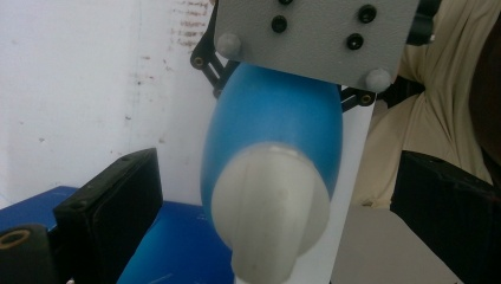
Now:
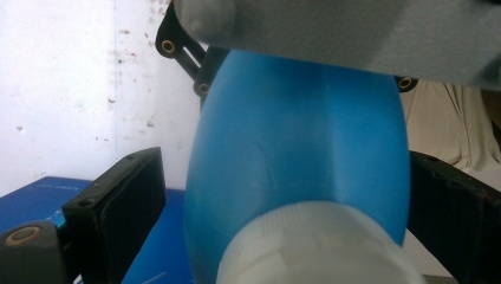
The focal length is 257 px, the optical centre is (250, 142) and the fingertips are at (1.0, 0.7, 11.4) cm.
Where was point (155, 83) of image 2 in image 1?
[169, 103]
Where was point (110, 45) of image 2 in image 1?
[132, 68]
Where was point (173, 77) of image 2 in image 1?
[185, 99]
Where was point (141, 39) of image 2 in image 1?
[159, 64]
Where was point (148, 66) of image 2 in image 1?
[164, 88]
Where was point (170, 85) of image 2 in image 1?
[183, 106]
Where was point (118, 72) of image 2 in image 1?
[137, 92]
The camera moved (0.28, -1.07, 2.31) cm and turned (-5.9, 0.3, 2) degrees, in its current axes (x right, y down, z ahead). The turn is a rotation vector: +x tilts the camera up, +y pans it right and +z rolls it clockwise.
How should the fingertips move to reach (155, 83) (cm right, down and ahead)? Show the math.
Same point in image 1: (169, 103)
Lens distortion: small
Without the rotation = (169, 103) rotated by (5.9, -0.3, -2) degrees = (164, 78)
Shift in x = 164 - 155 = 9 px, too small to triangulate
Depth by eye: about 29.2 cm
Right of the camera = (x - centre x) * depth / focal length = (155 - 250) * 29.2 / 257 = -10.8 cm
Down from the camera = (y - centre y) * depth / focal length = (83 - 142) * 29.2 / 257 = -6.7 cm
Offset = (right, down, depth) - fingertips = (-10.8, -6.7, 29.2) - (1.0, 0.7, 11.4) = (-11.8, -7.4, 17.8) cm
Between the fingers? no
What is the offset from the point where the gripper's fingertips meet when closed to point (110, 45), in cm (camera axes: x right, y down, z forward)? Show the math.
Same point in image 1: (132, 68)
Lens distortion: small, but the point shifts too little to triangulate reliably
Depth by eye: about 28.1 cm
Right of the camera: about -15.5 cm
Down from the camera: about -10.7 cm
Offset = (right, down, depth) - fingertips = (-15.5, -10.7, 28.1) - (1.0, 0.7, 11.4) = (-16.5, -11.4, 16.7) cm
Between the fingers? no
